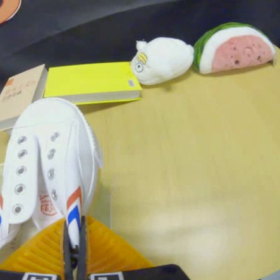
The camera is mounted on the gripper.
Euclidean distance the watermelon plush located at x=234, y=49 to the yellow book located at x=91, y=81 - 44.1 cm
camera range to the tan book located at x=16, y=96 - 50.4 cm
far object the light wooden table located at x=221, y=180 vs the point at x=151, y=153 - the point at x=151, y=153
